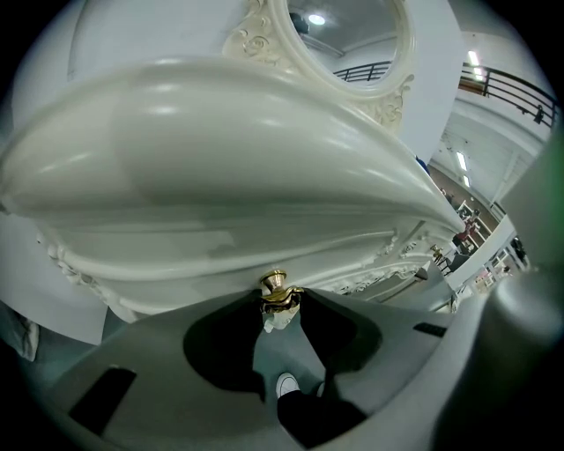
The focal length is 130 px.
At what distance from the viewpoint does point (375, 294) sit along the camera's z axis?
0.57 meters

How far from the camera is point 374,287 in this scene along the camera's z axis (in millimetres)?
572

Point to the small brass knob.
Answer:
[276,284]
